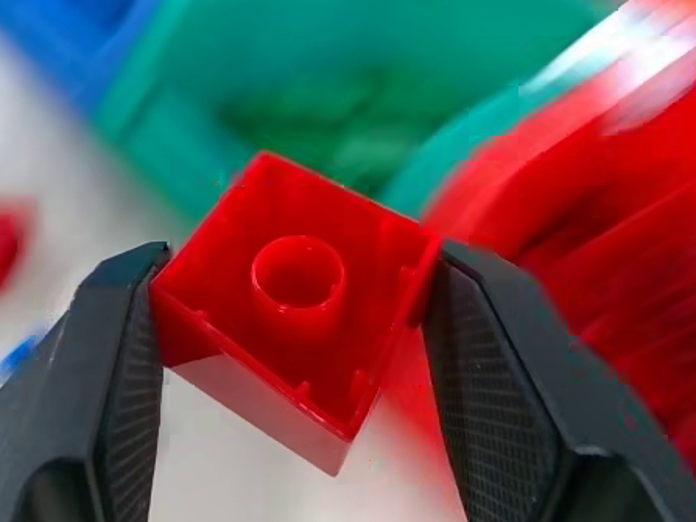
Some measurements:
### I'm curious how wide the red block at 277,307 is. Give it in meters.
That'd be about 0.032 meters.

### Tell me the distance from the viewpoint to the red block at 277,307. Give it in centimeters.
8.3 centimeters.

